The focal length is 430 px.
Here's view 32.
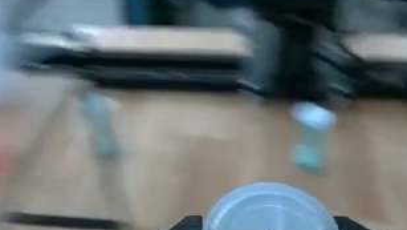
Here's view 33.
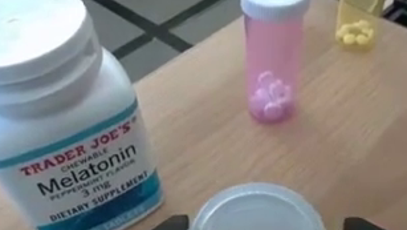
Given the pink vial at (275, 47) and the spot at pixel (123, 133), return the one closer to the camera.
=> The spot at pixel (123, 133)
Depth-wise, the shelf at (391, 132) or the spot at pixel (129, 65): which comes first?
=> The shelf at (391, 132)
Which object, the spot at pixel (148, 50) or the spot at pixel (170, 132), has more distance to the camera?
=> The spot at pixel (148, 50)
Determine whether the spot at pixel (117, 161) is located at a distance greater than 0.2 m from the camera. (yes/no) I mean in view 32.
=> Yes
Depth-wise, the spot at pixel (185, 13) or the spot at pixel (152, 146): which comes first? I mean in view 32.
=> The spot at pixel (152, 146)
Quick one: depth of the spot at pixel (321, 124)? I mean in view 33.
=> Approx. 0.196 m
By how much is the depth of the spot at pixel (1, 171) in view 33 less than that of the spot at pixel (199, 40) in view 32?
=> 0.547 m
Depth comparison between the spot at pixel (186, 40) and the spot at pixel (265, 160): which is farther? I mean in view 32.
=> The spot at pixel (186, 40)
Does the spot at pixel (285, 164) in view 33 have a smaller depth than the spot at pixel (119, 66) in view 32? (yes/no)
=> Yes
